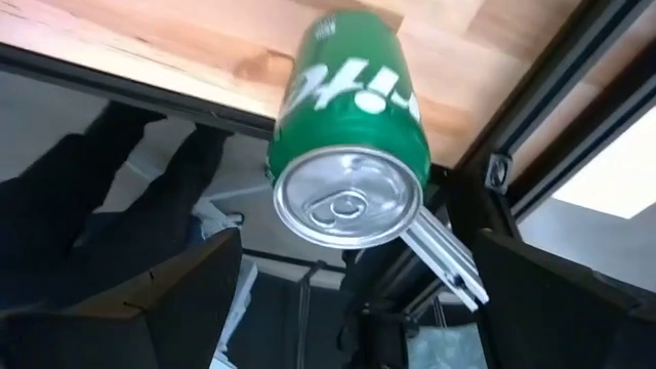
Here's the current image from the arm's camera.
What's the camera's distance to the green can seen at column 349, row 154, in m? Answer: 0.112 metres
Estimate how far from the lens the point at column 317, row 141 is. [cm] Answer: 11.3 centimetres
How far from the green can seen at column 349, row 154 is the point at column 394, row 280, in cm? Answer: 29.2 centimetres
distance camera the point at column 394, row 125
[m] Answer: 0.120 metres
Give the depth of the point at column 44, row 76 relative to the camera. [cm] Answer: 22.2 centimetres
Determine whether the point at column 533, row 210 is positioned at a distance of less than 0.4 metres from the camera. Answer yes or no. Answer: yes
